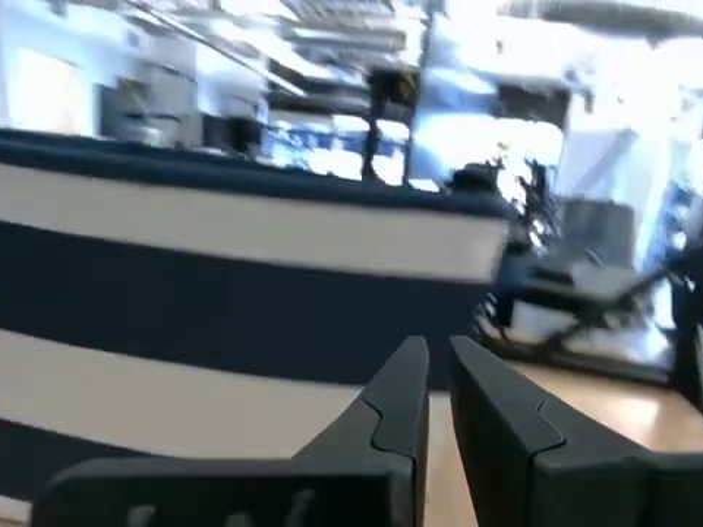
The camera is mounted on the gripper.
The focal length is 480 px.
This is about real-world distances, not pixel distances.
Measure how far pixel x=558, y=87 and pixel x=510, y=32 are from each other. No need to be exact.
~0.5 m
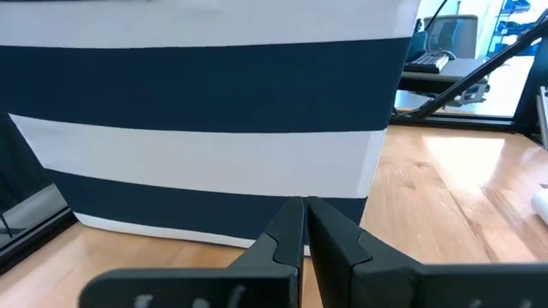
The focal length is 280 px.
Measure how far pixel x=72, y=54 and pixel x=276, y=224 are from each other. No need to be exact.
~0.2 m
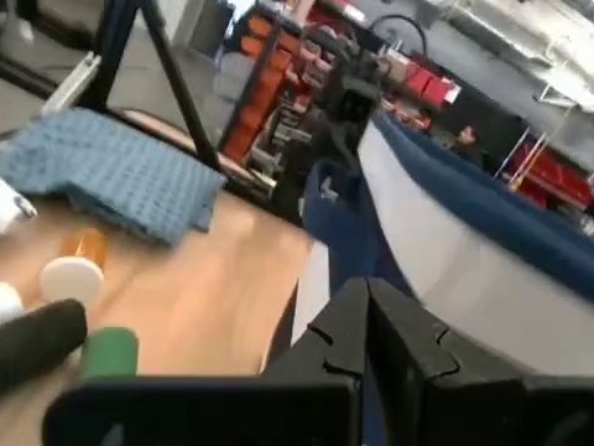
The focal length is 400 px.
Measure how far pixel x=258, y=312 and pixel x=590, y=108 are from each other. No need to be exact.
~4.5 m
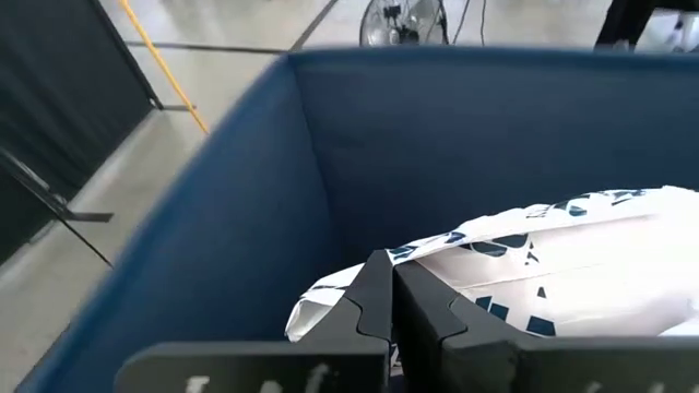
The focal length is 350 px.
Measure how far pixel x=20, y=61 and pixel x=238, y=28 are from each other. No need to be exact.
~1.3 m
